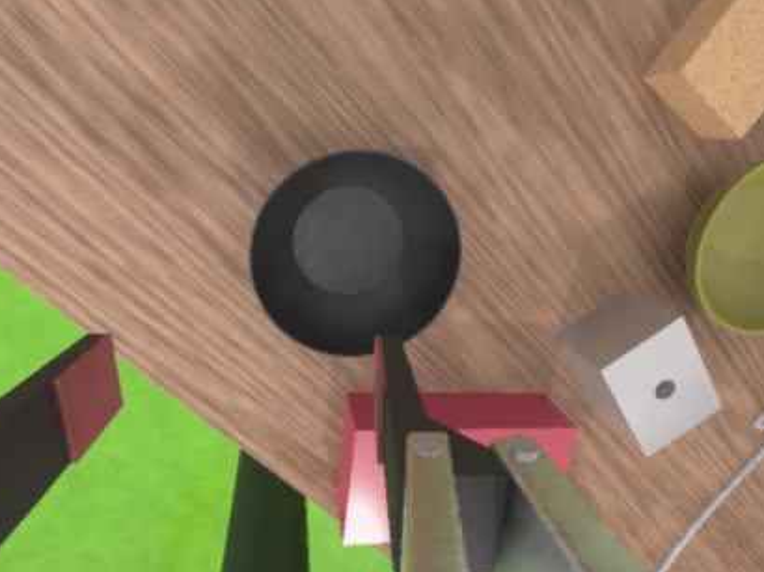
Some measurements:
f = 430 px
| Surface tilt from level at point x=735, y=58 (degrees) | 0 |
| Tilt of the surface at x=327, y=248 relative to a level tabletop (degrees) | 0 |
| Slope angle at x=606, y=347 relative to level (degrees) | 90 |
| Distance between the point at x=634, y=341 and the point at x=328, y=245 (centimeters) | 19.1 |
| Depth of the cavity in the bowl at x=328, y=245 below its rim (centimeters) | 3.9 |
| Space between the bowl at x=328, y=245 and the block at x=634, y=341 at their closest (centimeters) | 10.6 |
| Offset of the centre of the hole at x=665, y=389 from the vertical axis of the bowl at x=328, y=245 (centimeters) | 21.0 |
